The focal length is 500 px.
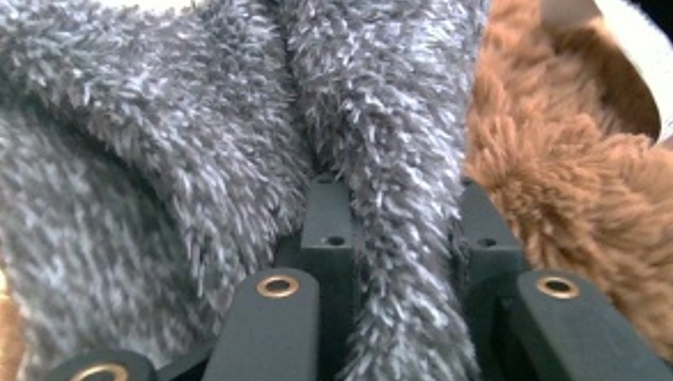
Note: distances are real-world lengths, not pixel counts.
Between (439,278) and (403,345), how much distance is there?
0.041ft

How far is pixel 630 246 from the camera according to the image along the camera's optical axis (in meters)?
0.10

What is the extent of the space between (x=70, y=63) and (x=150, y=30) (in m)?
0.03

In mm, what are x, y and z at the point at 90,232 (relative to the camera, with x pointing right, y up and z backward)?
(-50, -9, -104)

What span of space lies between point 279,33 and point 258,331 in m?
0.09

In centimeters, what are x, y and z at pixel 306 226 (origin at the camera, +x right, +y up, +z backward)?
(-0.5, -0.6, -8.3)

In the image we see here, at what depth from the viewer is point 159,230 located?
107mm

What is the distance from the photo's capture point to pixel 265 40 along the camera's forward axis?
0.416ft

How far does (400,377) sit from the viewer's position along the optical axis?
7.2 cm

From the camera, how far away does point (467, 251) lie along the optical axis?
3.06 inches

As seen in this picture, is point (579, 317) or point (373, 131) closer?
point (579, 317)

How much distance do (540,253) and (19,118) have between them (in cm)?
11.6

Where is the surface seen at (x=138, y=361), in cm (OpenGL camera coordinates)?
(-2.4, -2.1, -6.1)

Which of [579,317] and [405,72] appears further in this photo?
[405,72]

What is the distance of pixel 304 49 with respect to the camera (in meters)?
0.11

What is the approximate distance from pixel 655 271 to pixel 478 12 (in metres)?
0.07

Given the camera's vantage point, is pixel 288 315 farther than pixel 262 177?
No

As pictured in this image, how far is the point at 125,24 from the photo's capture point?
124 mm

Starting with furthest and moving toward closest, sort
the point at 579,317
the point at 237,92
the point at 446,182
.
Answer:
1. the point at 237,92
2. the point at 446,182
3. the point at 579,317

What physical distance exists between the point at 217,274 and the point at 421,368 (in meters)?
0.04

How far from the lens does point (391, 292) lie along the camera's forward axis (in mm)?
78

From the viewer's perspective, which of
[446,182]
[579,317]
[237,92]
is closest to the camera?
[579,317]

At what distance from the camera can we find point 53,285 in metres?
0.10
